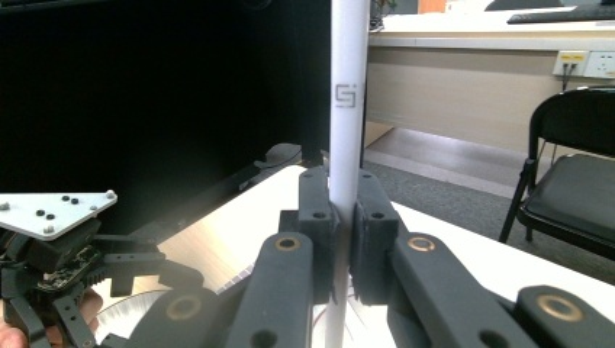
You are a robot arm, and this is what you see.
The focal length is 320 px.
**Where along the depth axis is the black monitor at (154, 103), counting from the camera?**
The depth at the black monitor at (154, 103) is 126.8 cm.

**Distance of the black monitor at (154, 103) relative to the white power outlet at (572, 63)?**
The straight-line distance between the white power outlet at (572, 63) and the black monitor at (154, 103) is 155.1 cm.

